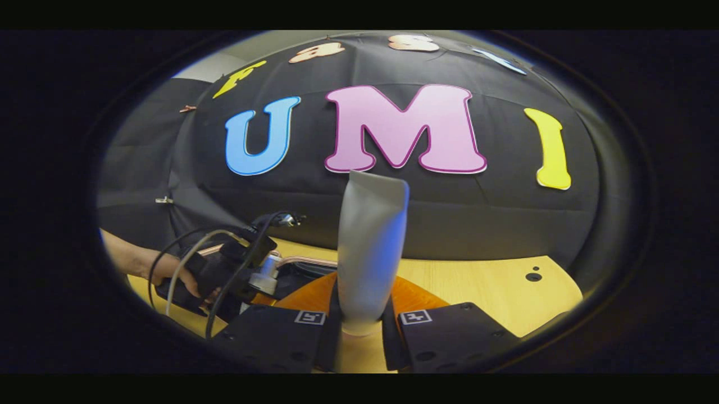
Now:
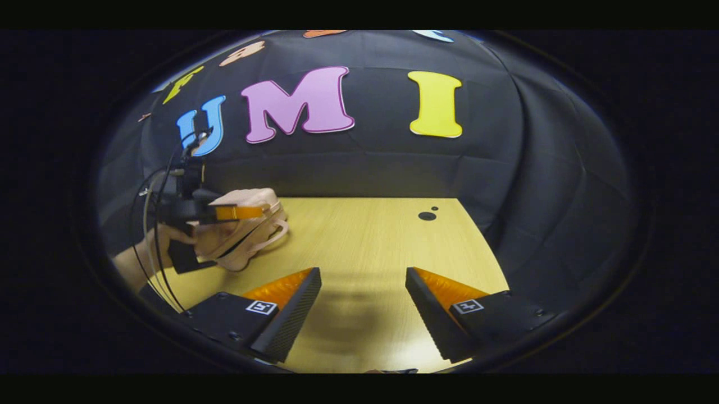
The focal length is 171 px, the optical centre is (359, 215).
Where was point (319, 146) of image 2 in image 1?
[434, 191]
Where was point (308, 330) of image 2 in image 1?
out of view
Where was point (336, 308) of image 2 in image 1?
out of view
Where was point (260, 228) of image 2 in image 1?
hidden
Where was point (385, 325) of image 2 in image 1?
out of view
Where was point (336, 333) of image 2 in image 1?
out of view
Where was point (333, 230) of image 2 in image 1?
hidden
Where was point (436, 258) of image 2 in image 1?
out of view
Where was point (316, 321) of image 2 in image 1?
out of view
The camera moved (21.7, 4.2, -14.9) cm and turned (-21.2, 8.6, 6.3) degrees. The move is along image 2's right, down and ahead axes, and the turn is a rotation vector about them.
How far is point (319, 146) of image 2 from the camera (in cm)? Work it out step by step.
Match in image 1: (434, 191)
Lens distortion: too large to triangulate
Depth by eye ≈ 47.7 cm
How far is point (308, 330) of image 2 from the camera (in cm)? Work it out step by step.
Match in image 1: out of view, so can't triangulate
Depth by eye ≈ 20.1 cm
